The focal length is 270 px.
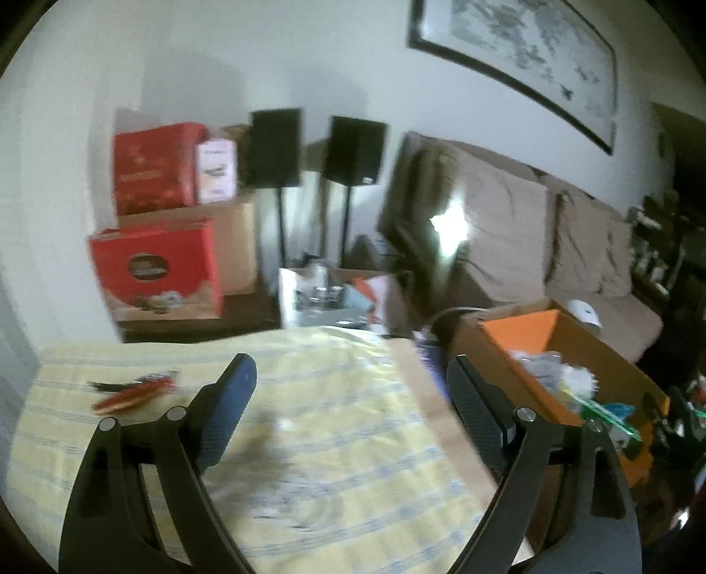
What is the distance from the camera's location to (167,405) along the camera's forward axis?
8.90 inches

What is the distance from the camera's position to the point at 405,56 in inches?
30.26

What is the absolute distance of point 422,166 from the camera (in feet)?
2.953

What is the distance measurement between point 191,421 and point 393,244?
955 mm

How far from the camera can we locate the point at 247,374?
101 millimetres

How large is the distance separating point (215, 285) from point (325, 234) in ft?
1.889

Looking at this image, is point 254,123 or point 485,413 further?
point 254,123

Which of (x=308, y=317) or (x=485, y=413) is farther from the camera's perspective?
(x=308, y=317)

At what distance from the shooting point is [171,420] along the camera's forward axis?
0.205ft

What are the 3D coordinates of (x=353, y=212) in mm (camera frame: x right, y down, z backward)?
(12, -290, -1080)

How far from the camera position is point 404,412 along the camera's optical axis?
0.267 m

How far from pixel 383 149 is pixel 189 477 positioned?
3.037 feet

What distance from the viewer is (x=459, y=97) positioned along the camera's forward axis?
87.8 centimetres

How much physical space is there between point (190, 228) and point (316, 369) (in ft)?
1.378

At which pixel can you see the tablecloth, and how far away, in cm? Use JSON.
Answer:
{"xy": [336, 424], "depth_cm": 24.9}

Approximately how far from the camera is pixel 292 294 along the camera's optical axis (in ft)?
2.169

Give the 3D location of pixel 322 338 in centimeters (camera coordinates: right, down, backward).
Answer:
(-3.9, 7.4, -36.5)

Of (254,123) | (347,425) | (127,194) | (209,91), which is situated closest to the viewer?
(347,425)
